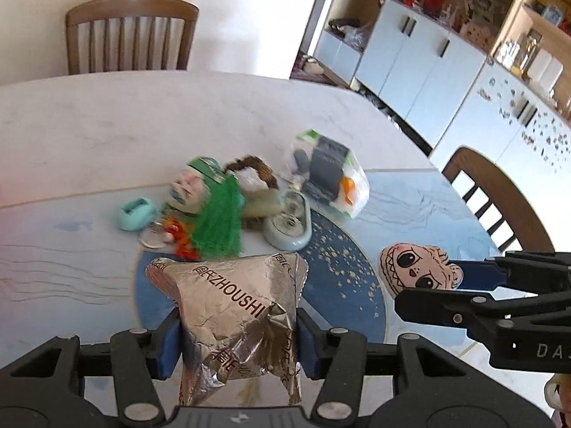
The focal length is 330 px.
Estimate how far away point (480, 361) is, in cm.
28.4
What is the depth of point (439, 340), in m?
0.294
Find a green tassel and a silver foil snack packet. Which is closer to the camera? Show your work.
Green tassel: at (218, 226), depth ~ 28.6 cm
Silver foil snack packet: at (235, 305), depth ~ 12.8 cm
Compare the depths: 12.8 < 28.6
Closer to the camera: silver foil snack packet
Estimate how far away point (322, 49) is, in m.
2.662
